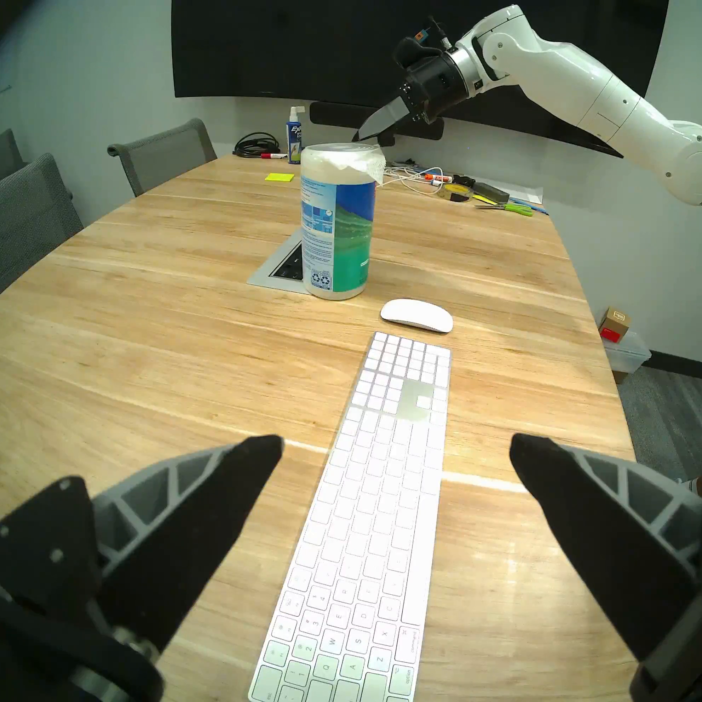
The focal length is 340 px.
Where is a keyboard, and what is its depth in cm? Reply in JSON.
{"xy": [346, 625], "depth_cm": 23.4}
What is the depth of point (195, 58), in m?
1.009
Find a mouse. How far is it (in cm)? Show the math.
Pixel: (416, 313)
Edges: (383, 306), (452, 321)
Size in pixels = sqrt((452 - 383)**2 + (321 - 306)**2) = 71 px
True size ~ 11.1 cm
Distance = focal length * true size / size in pixels = 340 * 11.1 / 71 = 53.2 cm
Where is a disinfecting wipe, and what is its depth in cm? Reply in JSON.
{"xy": [340, 174], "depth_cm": 42.3}
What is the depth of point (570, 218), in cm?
135.2
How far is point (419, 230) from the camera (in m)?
0.820
